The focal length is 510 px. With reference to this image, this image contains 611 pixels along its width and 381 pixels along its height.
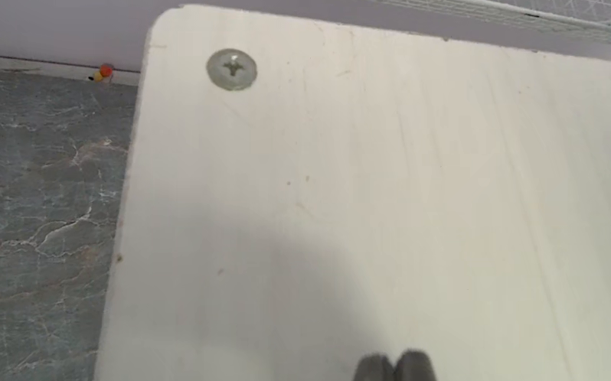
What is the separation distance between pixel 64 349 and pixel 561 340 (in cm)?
38.9

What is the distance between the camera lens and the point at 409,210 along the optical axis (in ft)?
0.410

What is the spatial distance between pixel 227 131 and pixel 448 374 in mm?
69

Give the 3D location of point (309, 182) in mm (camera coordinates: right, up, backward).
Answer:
(2, 3, -123)

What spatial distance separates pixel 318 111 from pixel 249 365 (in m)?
0.056

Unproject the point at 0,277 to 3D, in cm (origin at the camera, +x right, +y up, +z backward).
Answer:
(-22.1, -5.4, -43.8)

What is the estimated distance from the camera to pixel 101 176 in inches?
18.93

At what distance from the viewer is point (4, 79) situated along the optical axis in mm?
496

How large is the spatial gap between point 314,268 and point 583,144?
9.0 cm

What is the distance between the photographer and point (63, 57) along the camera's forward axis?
52.7cm

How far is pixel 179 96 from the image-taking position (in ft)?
0.409

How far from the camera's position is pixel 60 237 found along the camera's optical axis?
0.456 metres

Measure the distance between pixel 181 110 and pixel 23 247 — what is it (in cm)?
37.7

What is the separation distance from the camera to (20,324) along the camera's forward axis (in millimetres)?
428

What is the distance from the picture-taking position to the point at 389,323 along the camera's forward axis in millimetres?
114

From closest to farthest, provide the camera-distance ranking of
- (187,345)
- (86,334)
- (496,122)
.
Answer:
(187,345)
(496,122)
(86,334)

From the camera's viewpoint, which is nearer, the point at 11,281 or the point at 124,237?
the point at 124,237

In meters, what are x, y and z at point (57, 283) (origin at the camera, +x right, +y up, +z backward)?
(-0.183, -0.060, -0.443)

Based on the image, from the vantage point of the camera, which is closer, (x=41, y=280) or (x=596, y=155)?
(x=596, y=155)

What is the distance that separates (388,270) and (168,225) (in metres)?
0.048

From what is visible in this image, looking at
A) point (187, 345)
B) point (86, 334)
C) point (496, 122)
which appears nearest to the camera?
point (187, 345)

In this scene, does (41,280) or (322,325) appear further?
(41,280)

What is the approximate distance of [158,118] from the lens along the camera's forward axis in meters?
0.121
